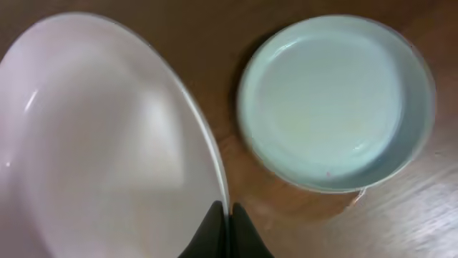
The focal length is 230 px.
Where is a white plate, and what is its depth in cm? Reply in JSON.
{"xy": [336, 72], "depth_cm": 26.4}
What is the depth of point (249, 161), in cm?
27.2
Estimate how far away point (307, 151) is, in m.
0.261
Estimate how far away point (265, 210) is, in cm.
26.1
